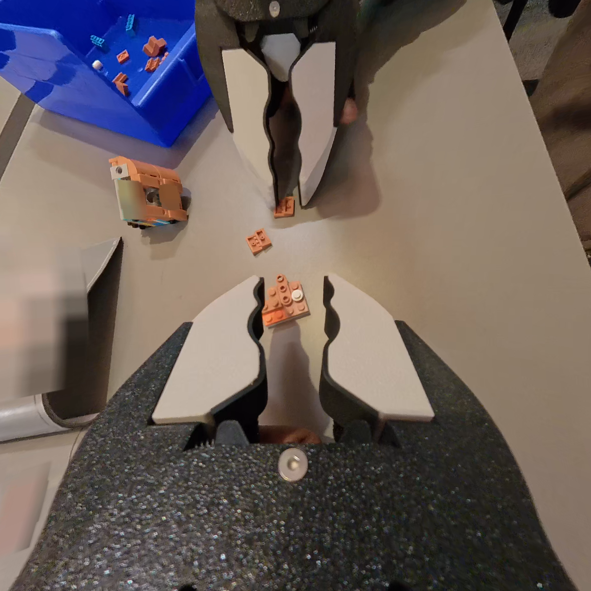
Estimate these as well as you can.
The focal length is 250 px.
Query: How far does the camera sit from point column 327, row 152? Tell me briefly.
Result: 17.3 cm or so.
Query: checking depth order, point column 158, row 392 or point column 584, row 277 nearer the camera? Tell me briefly.
Result: That's point column 158, row 392.
Query: Could you work out the distance between point column 158, row 392 and point column 577, row 448? Tell me briefly.
Result: It comes to 19.0 cm.
Query: As seen in the photo, which lies farther from the camera: point column 577, row 448 or point column 246, row 150? Tell me briefly.
Result: Farther: point column 246, row 150
